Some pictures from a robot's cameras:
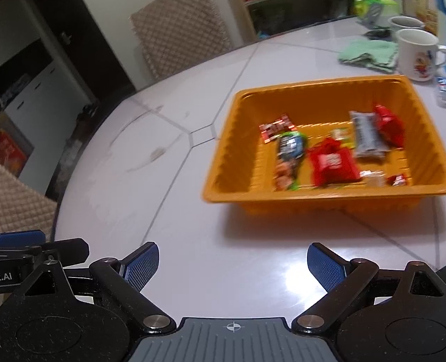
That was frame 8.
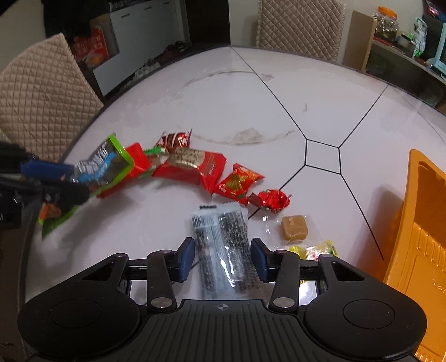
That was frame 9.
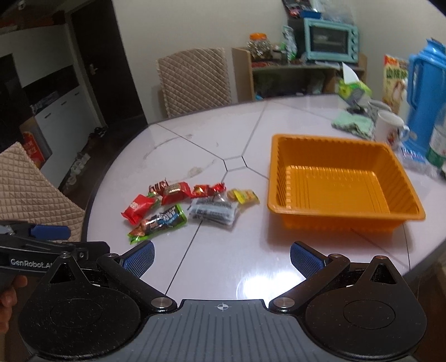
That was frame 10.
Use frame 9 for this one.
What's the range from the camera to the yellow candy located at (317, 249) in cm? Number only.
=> 15.4
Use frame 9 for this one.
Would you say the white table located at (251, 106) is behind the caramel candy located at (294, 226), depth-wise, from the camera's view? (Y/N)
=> Y
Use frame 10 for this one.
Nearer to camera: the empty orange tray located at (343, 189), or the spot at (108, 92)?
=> empty orange tray located at (343, 189)
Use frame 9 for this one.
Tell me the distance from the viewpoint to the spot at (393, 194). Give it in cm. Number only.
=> 18.4
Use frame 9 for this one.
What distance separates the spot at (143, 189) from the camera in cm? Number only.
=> 20.7
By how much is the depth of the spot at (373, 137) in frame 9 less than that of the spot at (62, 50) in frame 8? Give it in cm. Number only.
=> 223.2
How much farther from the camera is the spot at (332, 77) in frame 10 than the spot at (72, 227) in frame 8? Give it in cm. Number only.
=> 63.5
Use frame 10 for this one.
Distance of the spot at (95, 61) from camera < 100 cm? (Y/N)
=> N
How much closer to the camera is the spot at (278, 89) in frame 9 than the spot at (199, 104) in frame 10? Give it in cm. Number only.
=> 95.7
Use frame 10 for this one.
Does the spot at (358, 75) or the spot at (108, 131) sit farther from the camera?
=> spot at (108, 131)
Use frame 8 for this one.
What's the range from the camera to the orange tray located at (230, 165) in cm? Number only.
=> 32.9
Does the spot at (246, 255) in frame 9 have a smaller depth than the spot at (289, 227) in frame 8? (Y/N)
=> Y
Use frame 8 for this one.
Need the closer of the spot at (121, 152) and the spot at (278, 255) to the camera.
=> spot at (278, 255)
